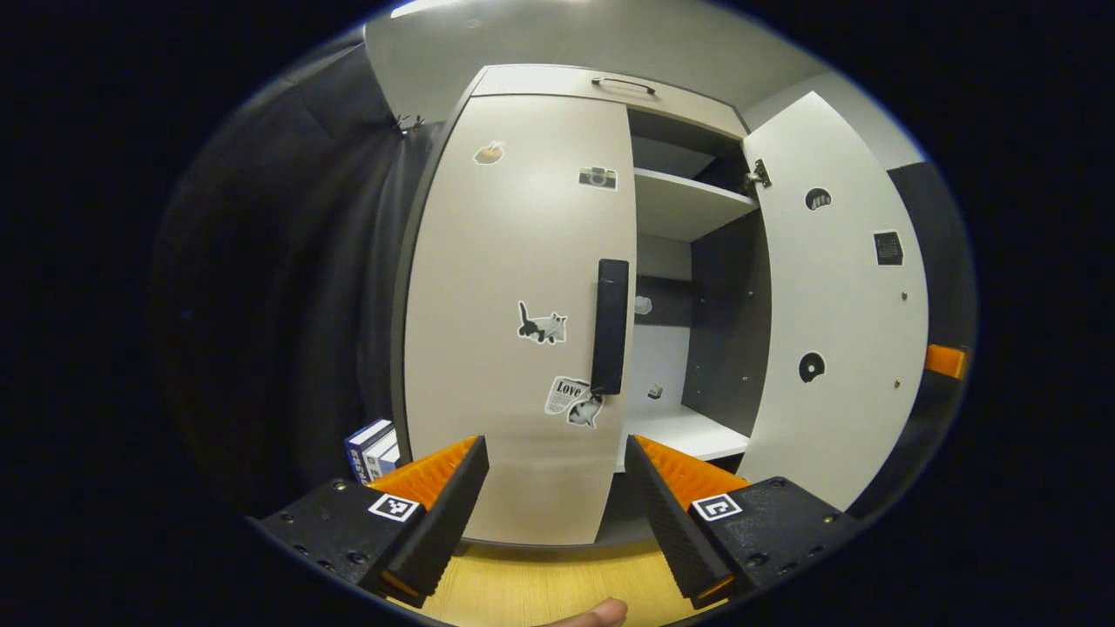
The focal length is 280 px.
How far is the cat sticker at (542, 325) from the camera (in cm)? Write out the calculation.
Real size ~ 4.7 cm
Endpoints: (520, 319), (565, 333)
Size in the image = sqrt((565 - 520)**2 + (333 - 319)**2) = 47 px
Depth = focal length * real size / size in the image = 280 * 4.7 / 47 = 28.0 cm
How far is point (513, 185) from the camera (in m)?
0.273
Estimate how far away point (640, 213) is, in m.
0.456
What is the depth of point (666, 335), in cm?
57.0
